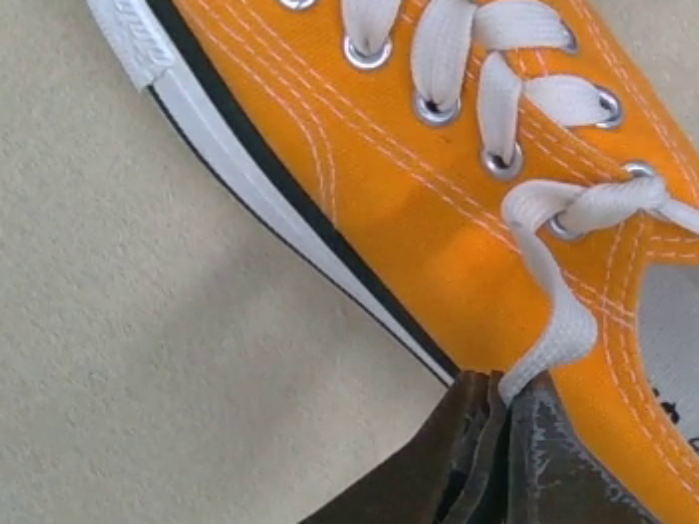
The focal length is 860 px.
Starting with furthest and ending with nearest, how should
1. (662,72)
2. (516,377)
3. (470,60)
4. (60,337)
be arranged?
(662,72)
(60,337)
(470,60)
(516,377)

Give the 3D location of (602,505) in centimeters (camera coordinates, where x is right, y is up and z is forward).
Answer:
(2.5, -2.5, 8.3)

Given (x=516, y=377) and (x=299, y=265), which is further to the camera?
(x=299, y=265)

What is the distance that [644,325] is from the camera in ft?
0.621

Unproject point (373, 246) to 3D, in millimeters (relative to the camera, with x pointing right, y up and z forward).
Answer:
(5, 3, 173)

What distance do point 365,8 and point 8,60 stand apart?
78 millimetres

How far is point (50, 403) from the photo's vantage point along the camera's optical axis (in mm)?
190

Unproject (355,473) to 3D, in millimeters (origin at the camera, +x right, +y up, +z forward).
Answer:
(2, -48, 201)

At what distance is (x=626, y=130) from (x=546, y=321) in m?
0.040

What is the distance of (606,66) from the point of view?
0.526 ft

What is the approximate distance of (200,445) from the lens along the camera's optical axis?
0.639 feet

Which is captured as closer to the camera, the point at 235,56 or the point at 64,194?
the point at 235,56

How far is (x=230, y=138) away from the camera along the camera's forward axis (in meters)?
0.176

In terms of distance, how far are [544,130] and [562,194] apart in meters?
0.012

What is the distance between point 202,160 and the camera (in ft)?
0.617

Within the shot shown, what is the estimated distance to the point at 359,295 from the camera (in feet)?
0.612

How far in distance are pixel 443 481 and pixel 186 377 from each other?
112 mm

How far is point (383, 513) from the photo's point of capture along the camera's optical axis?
8.5cm

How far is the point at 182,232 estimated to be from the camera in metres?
0.197

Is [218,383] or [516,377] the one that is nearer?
[516,377]

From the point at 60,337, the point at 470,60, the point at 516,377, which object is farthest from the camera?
the point at 60,337

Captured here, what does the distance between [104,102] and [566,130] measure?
100 mm

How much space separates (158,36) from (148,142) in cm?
3.0
